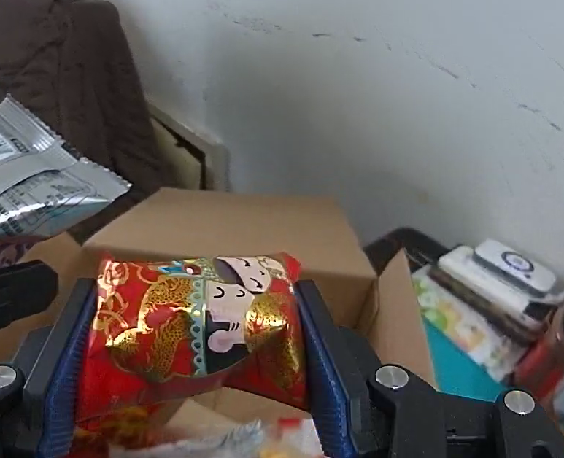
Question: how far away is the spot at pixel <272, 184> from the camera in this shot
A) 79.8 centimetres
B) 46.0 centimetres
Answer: A

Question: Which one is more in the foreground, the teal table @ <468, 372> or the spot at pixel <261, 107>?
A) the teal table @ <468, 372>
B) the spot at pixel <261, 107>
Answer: A

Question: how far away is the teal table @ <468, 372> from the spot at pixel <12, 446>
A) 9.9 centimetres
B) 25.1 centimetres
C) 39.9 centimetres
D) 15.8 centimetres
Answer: C

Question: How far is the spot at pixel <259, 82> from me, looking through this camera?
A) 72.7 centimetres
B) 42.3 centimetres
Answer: A

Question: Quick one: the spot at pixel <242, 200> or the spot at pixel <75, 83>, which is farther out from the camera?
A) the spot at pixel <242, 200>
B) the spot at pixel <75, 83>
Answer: B

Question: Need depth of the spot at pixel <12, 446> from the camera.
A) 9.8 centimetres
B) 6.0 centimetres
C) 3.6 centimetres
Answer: B

